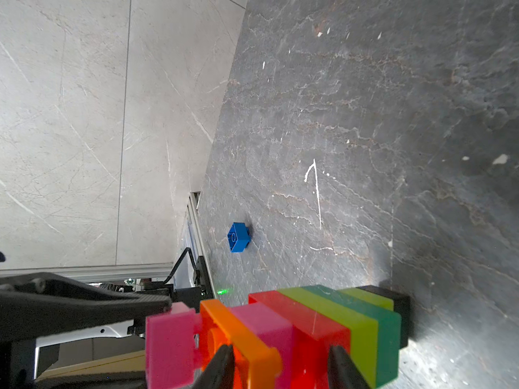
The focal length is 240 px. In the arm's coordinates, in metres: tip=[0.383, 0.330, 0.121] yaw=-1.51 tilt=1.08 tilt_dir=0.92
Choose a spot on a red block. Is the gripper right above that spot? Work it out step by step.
Red block: at (325, 329)
Spot straight below the gripper: (286, 355)
Offset right in the image: about -0.008 m (measured in the arm's xy plane; from this camera angle, the point appears right of the landing spot)
Offset up in the image: about 0.003 m
Image right, in the arm's axes = (cos(yaw), sin(yaw)) = (cos(-1.51), sin(-1.51)) = (0.061, -0.998)
Image up, in the arm's axes = (-sin(yaw), cos(yaw)) = (0.998, 0.061)
Move = offset right * image right + offset up * image up = -0.008 * (0.061, -0.998) + 0.003 * (0.998, 0.061) = (0.003, 0.008) m
Target = tip + move = (0.383, 0.330) + (0.003, 0.008) = (0.386, 0.338) m
Length of the move = sqrt(0.003^2 + 0.008^2) = 0.009 m
Lined up (within 0.02 m)? 0.009 < 0.02, so yes
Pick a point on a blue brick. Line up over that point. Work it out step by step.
Blue brick: at (238, 237)
Spot straight below the gripper: (286, 355)
Offset right in the image: about -0.253 m
Offset up in the image: about 0.061 m
Image right, in the arm's axes = (cos(yaw), sin(yaw)) = (cos(-1.51), sin(-1.51)) = (0.061, -0.998)
Image up, in the arm's axes = (-sin(yaw), cos(yaw)) = (0.998, 0.061)
Move = offset right * image right + offset up * image up = -0.253 * (0.061, -0.998) + 0.061 * (0.998, 0.061) = (0.045, 0.256) m
Target = tip + move = (0.383, 0.330) + (0.045, 0.256) = (0.428, 0.586) m
Length of the move = sqrt(0.045^2 + 0.256^2) = 0.260 m
Lined up before the move (within 0.02 m)? 0.260 >= 0.02, so no
